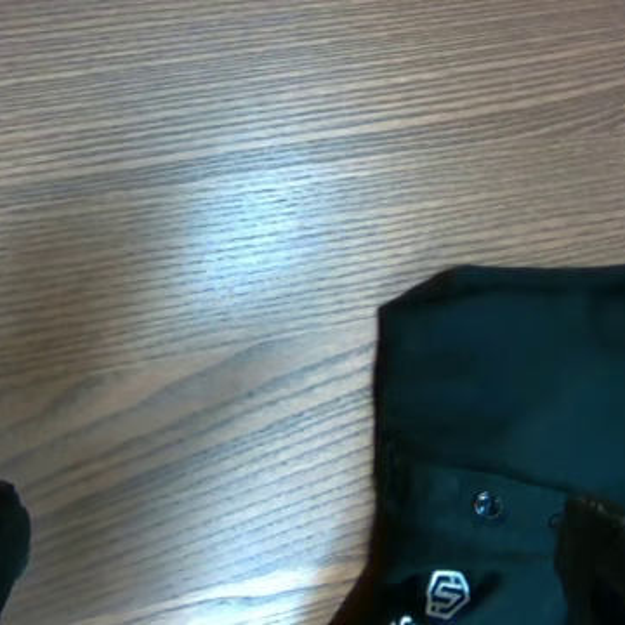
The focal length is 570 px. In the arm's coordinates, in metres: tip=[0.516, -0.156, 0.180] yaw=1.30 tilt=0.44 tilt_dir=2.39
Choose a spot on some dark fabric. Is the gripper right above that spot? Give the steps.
Dark fabric: at (551, 367)
Going straight down, the gripper lands at: (208, 358)
Gap right in the image ≈ 0.172 m
Gap up in the image ≈ -0.004 m
Image right, in the arm's axes = (cos(yaw), sin(yaw)) = (cos(1.30), sin(1.30)) = (0.267, 0.964)
Image up, in the arm's axes = (-sin(yaw), cos(yaw)) = (-0.964, 0.267)
Move = gap right * image right + gap up * image up = 0.172 * (0.267, 0.964) + (-0.004) * (-0.964, 0.267) = (0.050, 0.165) m
Goal = tip + move = (0.516, -0.156) + (0.050, 0.165) = (0.566, 0.009) m
Length of the move = sqrt(0.050^2 + 0.165^2) = 0.172 m
Lined up (within 0.02 m)? 0.172 >= 0.02, so no
